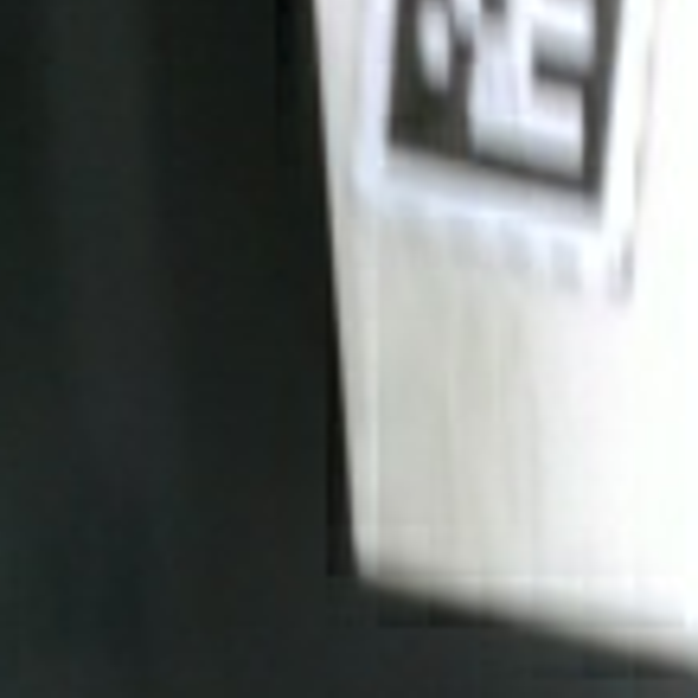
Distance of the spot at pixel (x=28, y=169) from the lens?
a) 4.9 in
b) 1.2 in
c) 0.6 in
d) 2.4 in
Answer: a) 4.9 in
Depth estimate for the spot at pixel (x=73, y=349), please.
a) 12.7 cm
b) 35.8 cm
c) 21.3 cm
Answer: a) 12.7 cm
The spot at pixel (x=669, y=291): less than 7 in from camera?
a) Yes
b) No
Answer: a) Yes
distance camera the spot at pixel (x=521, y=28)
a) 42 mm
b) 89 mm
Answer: b) 89 mm
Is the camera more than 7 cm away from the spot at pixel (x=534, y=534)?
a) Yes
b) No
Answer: a) Yes
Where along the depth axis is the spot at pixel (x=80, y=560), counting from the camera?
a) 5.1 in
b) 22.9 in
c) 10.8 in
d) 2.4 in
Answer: a) 5.1 in
